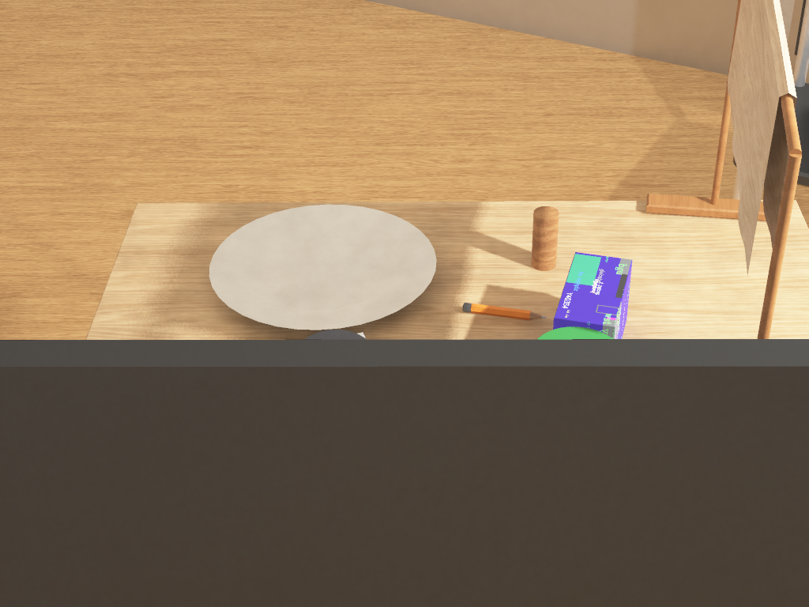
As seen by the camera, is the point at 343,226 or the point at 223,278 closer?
the point at 223,278

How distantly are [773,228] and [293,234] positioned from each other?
62.7cm

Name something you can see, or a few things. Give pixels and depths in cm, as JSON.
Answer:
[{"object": "plate", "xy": [322, 267], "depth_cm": 147.1}, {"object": "pencil", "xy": [500, 311], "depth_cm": 138.9}]

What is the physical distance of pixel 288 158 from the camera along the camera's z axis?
11.917ft

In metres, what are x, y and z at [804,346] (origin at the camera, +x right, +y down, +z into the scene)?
(0.179, 0.019, 0.577)

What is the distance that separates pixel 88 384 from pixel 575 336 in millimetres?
650

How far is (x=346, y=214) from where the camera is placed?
154.6 cm

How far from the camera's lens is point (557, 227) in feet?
4.727

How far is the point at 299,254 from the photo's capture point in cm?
149.5

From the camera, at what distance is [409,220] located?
5.123 feet

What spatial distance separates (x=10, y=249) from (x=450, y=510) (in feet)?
9.347

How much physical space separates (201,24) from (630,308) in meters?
3.305

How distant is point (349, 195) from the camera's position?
11.341 ft

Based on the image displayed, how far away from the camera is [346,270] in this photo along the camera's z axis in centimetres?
146.5

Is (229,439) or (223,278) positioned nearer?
(229,439)

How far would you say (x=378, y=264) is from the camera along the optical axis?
1.474 metres

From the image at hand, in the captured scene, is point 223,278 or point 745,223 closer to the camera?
point 745,223

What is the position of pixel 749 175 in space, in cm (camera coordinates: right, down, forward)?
(29.4, -10.9, 109.9)
